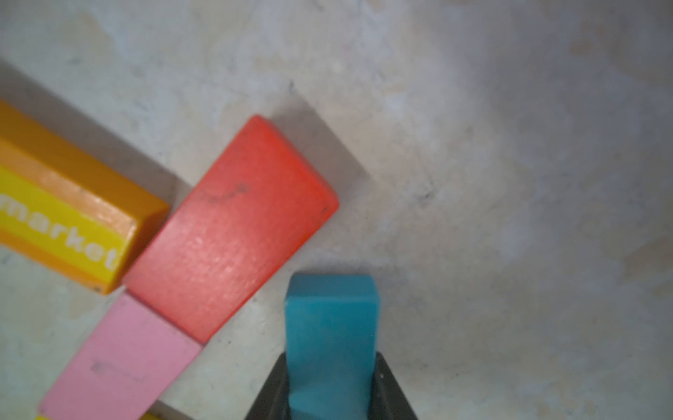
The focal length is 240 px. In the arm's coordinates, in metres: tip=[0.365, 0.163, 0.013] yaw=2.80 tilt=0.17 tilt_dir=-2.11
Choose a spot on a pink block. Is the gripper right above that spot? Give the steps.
Pink block: at (134, 355)
Going straight down, the gripper lands at: (334, 354)
Offset right in the picture ≈ -0.062 m
Offset up in the picture ≈ 0.017 m
Picture right, in the arm's axes = (cos(yaw), sin(yaw)) = (cos(2.80), sin(2.80)) = (-0.942, 0.335)
Picture up, in the arm's axes = (-sin(yaw), cos(yaw)) = (-0.335, -0.942)
Move = offset right × picture right + offset up × picture up = -0.062 × (-0.942, 0.335) + 0.017 × (-0.335, -0.942) = (0.053, -0.037) m
New position = tip + move = (0.365, 0.163) + (0.053, -0.037) = (0.418, 0.126) m
Distance to move = √(0.053² + (-0.037)²) = 0.065 m
Lined up (within 0.02 m)? 0.065 ≥ 0.02, so no
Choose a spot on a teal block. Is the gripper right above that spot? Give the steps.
Teal block: at (333, 303)
Going straight down, the gripper lands at: (334, 354)
Offset right in the picture ≈ 0.000 m
Offset up in the picture ≈ 0.034 m
Picture right, in the arm's axes = (cos(yaw), sin(yaw)) = (cos(2.80), sin(2.80)) = (-0.942, 0.335)
Picture up, in the arm's axes = (-sin(yaw), cos(yaw)) = (-0.335, -0.942)
Move = offset right × picture right + offset up × picture up = 0.000 × (-0.942, 0.335) + 0.034 × (-0.335, -0.942) = (-0.011, -0.032) m
New position = tip + move = (0.365, 0.163) + (-0.011, -0.032) = (0.354, 0.131) m
Distance to move = √((-0.011)² + (-0.032)²) = 0.034 m
Lined up (within 0.02 m)? 0.034 ≥ 0.02, so no
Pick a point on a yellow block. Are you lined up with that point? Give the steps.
Yellow block: at (80, 219)
Going straight down, the gripper lands at: (334, 354)
Offset right in the picture ≈ -0.065 m
Offset up in the picture ≈ 0.058 m
Picture right, in the arm's axes = (cos(yaw), sin(yaw)) = (cos(2.80), sin(2.80)) = (-0.942, 0.335)
Picture up, in the arm's axes = (-sin(yaw), cos(yaw)) = (-0.335, -0.942)
Move = offset right × picture right + offset up × picture up = -0.065 × (-0.942, 0.335) + 0.058 × (-0.335, -0.942) = (0.042, -0.076) m
New position = tip + move = (0.365, 0.163) + (0.042, -0.076) = (0.407, 0.087) m
Distance to move = √(0.042² + (-0.076)²) = 0.087 m
Lined up (within 0.02 m)? 0.087 ≥ 0.02, so no
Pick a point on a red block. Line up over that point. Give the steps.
Red block: at (260, 202)
Going straight down, the gripper lands at: (334, 354)
Offset right in the picture ≈ -0.019 m
Offset up in the picture ≈ 0.062 m
Picture right, in the arm's axes = (cos(yaw), sin(yaw)) = (cos(2.80), sin(2.80)) = (-0.942, 0.335)
Picture up, in the arm's axes = (-sin(yaw), cos(yaw)) = (-0.335, -0.942)
Move = offset right × picture right + offset up × picture up = -0.019 × (-0.942, 0.335) + 0.062 × (-0.335, -0.942) = (-0.003, -0.065) m
New position = tip + move = (0.365, 0.163) + (-0.003, -0.065) = (0.362, 0.098) m
Distance to move = √((-0.003)² + (-0.065)²) = 0.065 m
Lined up before the move (within 0.02 m)? 0.065 ≥ 0.02, so no
